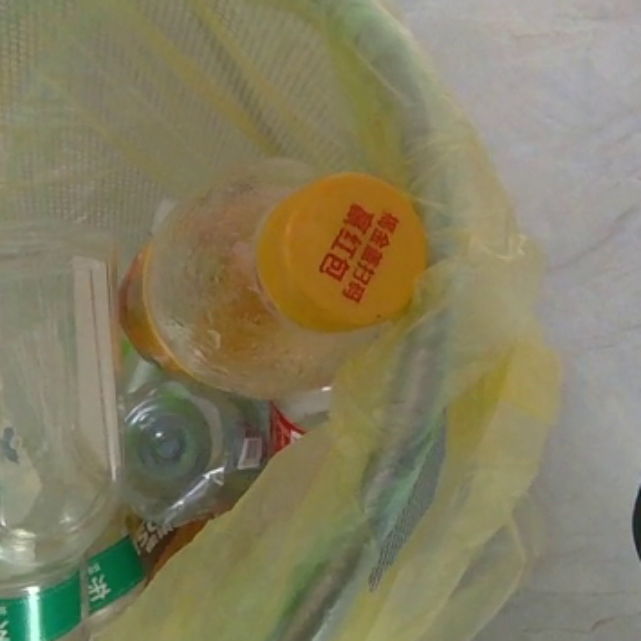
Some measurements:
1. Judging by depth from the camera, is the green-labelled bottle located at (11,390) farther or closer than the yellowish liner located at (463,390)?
farther
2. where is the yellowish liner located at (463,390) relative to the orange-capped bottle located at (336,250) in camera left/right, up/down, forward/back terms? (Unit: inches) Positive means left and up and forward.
-1.0, -1.1, 0.0
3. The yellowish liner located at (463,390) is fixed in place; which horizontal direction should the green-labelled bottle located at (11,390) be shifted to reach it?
right
